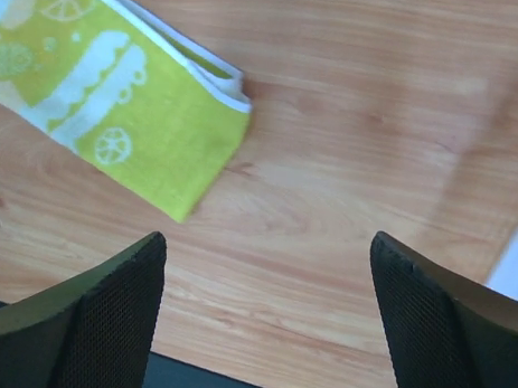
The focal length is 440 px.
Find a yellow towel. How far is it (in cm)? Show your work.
Location: (153, 110)
Edge pixels: (56, 140), (142, 8)
Span in pixels = √((142 − 56)² + (140 − 8)²) = 158 px
True span ≈ 13.3 cm
Distance = focal length × true span ÷ span in pixels = 440 × 13.3 ÷ 158 = 37.0 cm
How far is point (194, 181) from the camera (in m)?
0.349
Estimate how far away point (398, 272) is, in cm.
11.9
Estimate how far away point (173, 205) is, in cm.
35.7
